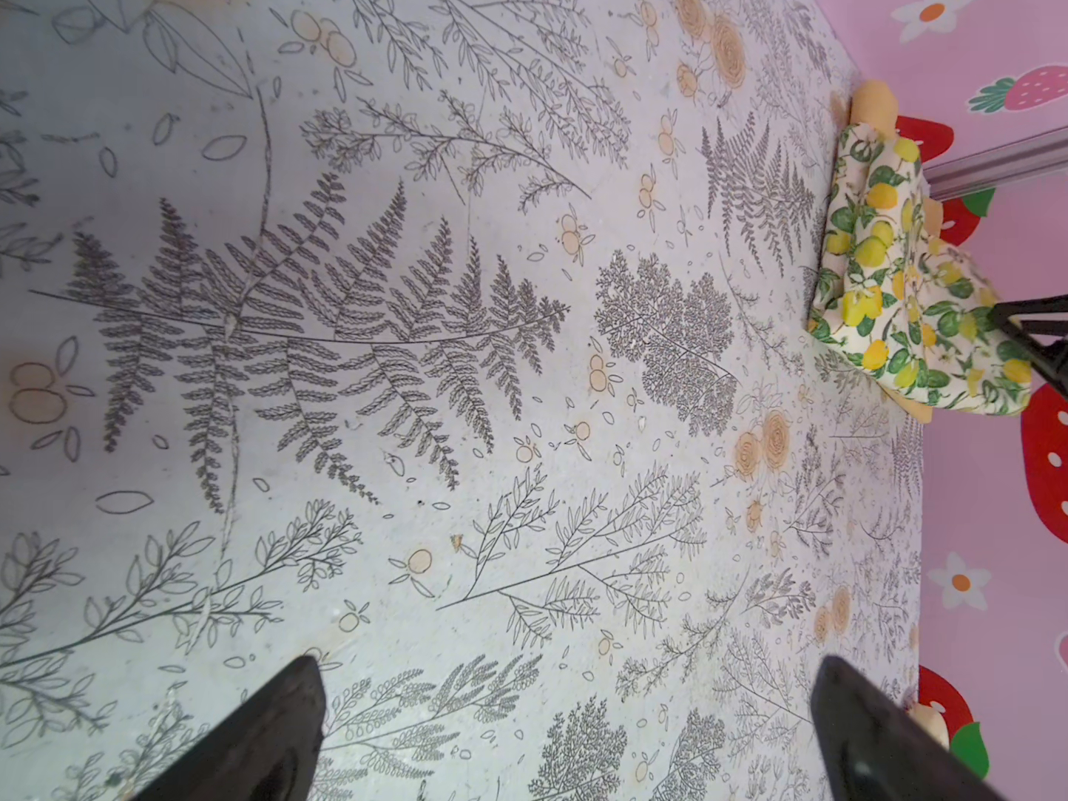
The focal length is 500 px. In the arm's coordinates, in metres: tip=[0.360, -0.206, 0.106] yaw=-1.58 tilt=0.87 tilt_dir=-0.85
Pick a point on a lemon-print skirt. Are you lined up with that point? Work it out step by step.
Lemon-print skirt: pixel (904, 297)
Where the gripper would land, going straight down: (376, 578)
Gap right in the image ≈ 0.386 m
Gap up in the image ≈ 0.144 m
Image right, in the arm's axes = (cos(yaw), sin(yaw)) = (cos(-1.58), sin(-1.58)) = (-0.009, -1.000)
Image up, in the arm's axes = (-sin(yaw), cos(yaw)) = (1.000, -0.009)
Move = gap right × image right + gap up × image up = 0.386 × (-0.009, -1.000) + 0.144 × (1.000, -0.009) = (0.141, -0.387) m
Goal = tip + move = (0.360, -0.206) + (0.141, -0.387) = (0.501, -0.593) m
Length of the move = √(0.141² + (-0.387)²) = 0.412 m
Lined up (within 0.02 m)? 0.412 ≥ 0.02, so no
